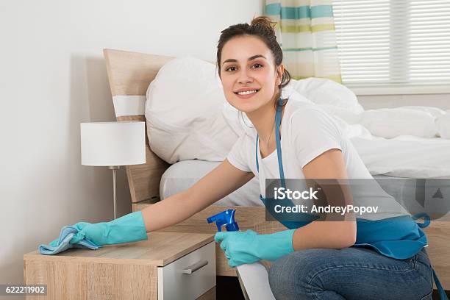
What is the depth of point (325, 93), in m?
3.137
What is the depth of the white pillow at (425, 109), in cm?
288.7
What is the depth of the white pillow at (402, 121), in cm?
249.6
